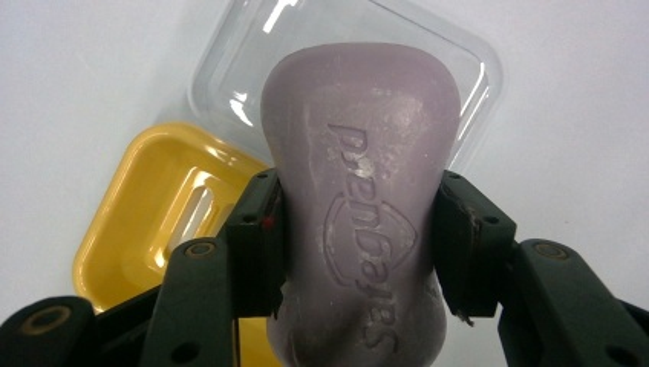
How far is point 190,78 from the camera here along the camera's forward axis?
0.563ft

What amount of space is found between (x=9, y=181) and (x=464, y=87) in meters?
0.25

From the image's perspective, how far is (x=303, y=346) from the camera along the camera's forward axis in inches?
3.01

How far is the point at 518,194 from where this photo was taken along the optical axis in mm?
167

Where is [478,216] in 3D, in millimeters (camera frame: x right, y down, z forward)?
(32, 7, 70)

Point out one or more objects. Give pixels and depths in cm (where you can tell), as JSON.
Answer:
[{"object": "clear plastic lid", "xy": [322, 38]}, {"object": "yellow soap dish", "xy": [153, 213], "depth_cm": 16.3}]

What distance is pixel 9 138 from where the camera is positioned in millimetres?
181

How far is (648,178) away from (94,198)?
11.24 inches

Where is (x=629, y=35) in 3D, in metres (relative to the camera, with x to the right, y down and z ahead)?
(0.147, -0.072, 0.160)

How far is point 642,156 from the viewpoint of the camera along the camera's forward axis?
0.16 metres

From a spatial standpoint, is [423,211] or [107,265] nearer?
[423,211]

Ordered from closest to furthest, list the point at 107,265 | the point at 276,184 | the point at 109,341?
the point at 109,341
the point at 276,184
the point at 107,265

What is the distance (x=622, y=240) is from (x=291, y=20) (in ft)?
0.66

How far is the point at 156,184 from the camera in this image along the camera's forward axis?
0.16 metres

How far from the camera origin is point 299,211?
0.249 ft

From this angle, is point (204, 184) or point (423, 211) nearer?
point (423, 211)

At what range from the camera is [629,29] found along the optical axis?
0.524 feet

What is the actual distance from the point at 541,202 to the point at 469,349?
85mm
